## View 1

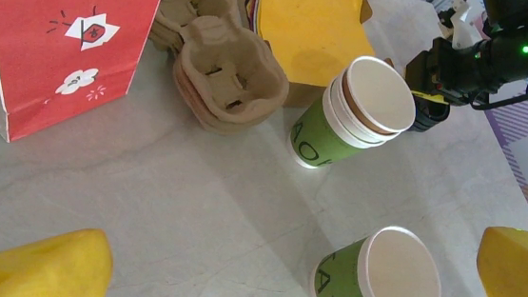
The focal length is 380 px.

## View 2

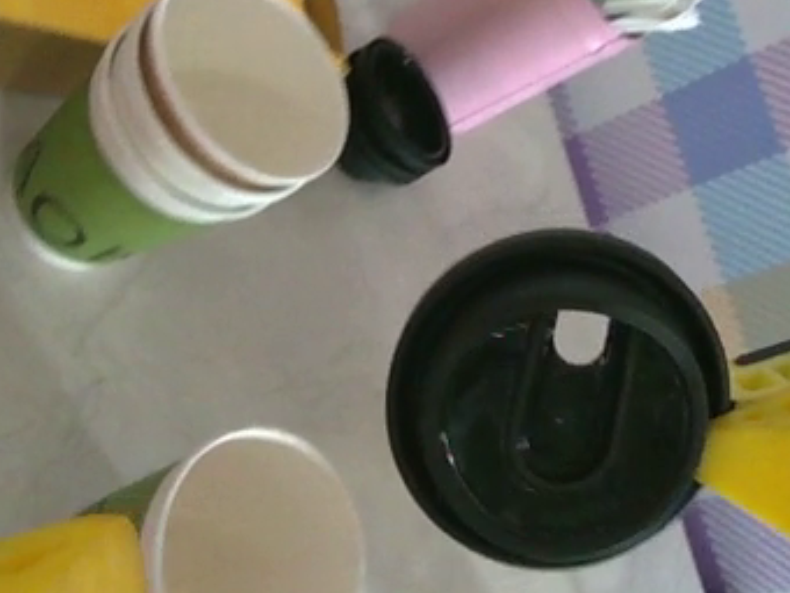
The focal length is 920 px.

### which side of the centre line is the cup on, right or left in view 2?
Left.

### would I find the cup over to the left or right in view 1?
Right.

